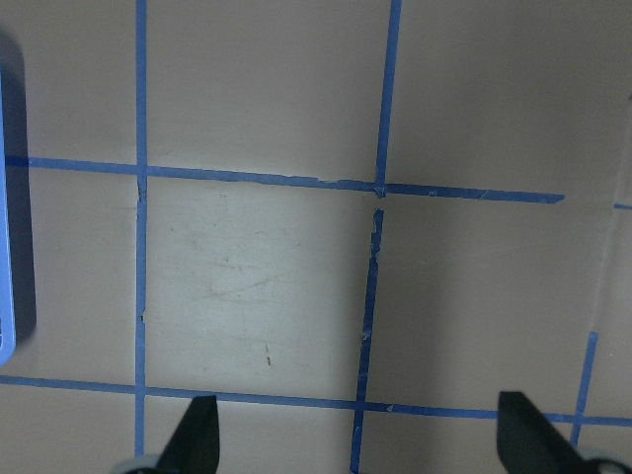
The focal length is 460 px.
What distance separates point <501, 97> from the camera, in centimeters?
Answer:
Around 44.5 centimeters.
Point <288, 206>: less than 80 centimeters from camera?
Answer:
Yes.
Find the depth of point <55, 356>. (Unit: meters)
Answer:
Around 0.496 meters.
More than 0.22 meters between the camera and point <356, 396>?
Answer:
Yes.
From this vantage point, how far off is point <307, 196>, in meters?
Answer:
Around 0.463 meters.
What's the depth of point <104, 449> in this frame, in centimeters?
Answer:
Around 51.5 centimeters.
